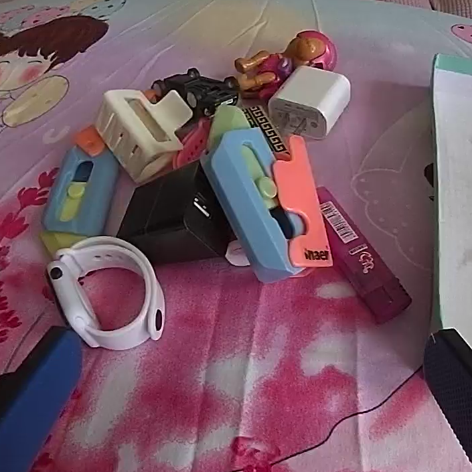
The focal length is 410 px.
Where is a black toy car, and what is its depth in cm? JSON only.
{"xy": [194, 89], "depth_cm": 26.4}
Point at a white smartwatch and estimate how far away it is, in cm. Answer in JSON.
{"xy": [107, 300], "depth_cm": 19.3}
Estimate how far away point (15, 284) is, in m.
0.20
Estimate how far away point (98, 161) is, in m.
0.24
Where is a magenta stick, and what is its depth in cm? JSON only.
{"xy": [365, 273], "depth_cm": 18.8}
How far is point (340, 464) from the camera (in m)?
0.14
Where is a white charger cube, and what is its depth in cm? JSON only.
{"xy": [308, 106], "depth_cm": 25.0}
